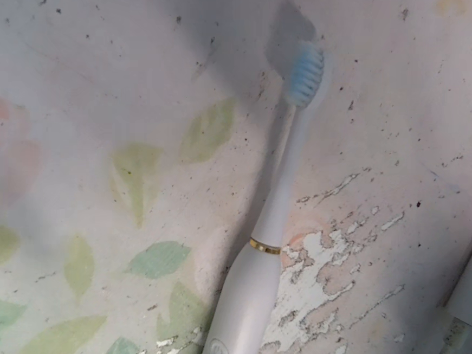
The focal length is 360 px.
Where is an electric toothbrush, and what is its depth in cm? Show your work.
Location: (236, 329)
Endpoints: (227, 275), (277, 291)
Size in the image = √((277 − 227)² + (291 − 275)²) = 52 px
Physical size ≈ 2.2 cm
Distance from the camera = focal length × physical size ÷ size in the image = 360 × 2.2 ÷ 52 = 15.2 cm
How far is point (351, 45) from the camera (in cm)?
15.8
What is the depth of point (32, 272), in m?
0.137
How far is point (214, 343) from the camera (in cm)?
16.1
